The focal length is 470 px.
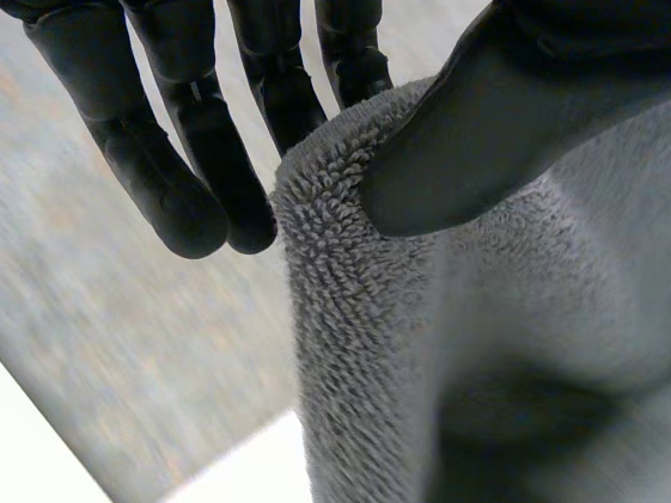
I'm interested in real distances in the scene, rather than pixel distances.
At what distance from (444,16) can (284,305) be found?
1.568ft

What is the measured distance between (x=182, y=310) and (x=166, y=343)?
52mm

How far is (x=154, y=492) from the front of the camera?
2.163 ft

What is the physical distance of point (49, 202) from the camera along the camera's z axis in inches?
24.58

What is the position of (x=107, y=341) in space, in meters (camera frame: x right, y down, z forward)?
(-0.317, 0.125, 0.642)

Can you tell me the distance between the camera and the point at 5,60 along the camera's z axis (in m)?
0.610

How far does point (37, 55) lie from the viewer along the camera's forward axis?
0.615 meters

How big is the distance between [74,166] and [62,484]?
0.412 metres

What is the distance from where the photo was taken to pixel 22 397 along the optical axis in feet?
2.005

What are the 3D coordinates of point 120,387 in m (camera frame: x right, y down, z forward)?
(-0.302, 0.192, 0.648)

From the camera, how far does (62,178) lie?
62.5 cm

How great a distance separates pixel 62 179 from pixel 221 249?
23.1 cm

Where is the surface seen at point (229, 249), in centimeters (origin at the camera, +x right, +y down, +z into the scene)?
(-15.0, -0.3, 65.8)

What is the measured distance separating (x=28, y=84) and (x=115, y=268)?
0.883 feet

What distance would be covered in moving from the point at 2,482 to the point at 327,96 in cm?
61.3

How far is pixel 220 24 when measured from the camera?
641mm

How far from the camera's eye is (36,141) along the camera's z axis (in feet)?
2.031

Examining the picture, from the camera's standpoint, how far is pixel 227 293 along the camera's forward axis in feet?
2.167
